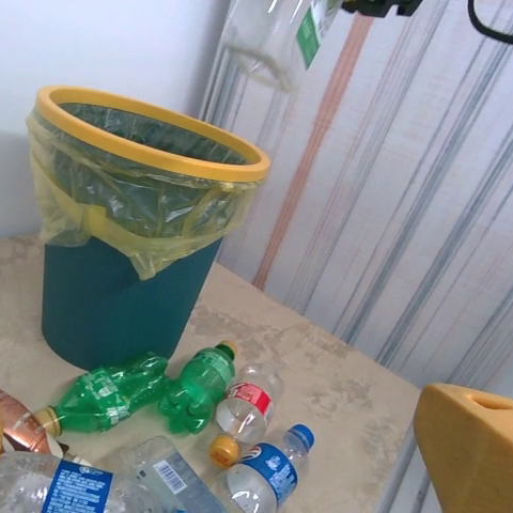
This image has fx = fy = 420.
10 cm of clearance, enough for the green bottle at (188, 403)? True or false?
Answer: true
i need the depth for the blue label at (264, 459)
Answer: 41.5 cm
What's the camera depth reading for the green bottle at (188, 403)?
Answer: 46.1 cm
